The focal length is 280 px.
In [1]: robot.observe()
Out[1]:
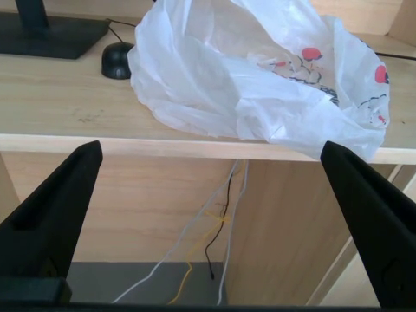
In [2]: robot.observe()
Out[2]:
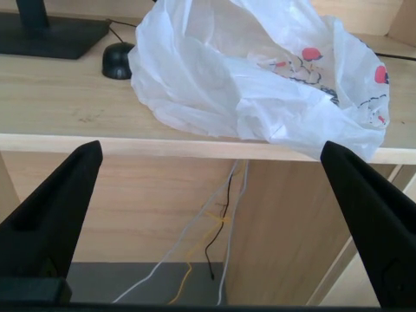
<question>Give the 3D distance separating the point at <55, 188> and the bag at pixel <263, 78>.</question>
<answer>13.7 cm</answer>
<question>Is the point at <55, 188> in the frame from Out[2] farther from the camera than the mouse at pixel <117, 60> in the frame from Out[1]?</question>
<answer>no</answer>
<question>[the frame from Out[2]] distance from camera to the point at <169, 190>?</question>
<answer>91.5 cm</answer>
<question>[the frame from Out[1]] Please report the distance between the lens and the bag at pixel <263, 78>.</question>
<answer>18.3 cm</answer>
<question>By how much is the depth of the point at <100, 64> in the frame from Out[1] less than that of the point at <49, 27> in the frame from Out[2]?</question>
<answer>8.3 cm</answer>
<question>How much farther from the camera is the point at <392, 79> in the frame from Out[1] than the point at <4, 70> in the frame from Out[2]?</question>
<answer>9.4 cm</answer>
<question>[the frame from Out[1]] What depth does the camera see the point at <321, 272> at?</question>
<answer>45.6 cm</answer>
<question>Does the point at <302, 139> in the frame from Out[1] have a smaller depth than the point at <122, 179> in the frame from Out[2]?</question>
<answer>yes</answer>
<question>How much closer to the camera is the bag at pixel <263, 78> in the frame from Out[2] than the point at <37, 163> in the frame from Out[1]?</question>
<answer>63.5 cm</answer>
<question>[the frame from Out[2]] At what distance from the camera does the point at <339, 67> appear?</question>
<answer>31.5 cm</answer>
